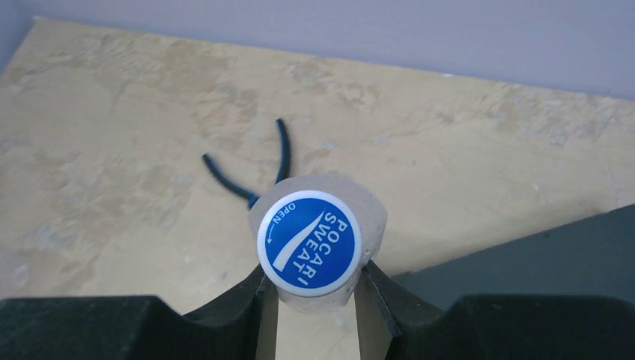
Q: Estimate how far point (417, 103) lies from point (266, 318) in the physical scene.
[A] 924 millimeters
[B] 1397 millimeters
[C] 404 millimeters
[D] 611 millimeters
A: C
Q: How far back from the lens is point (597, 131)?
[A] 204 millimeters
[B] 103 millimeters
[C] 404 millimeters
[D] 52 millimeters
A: C
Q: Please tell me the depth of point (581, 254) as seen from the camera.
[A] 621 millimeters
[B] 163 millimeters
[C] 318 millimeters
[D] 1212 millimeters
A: C
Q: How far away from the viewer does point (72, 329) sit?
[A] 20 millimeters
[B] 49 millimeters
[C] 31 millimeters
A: C
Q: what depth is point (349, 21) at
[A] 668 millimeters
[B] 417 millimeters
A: B
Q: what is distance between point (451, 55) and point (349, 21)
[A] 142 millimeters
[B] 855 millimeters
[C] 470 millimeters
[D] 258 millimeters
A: A
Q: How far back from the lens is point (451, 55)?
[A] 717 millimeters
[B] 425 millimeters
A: B
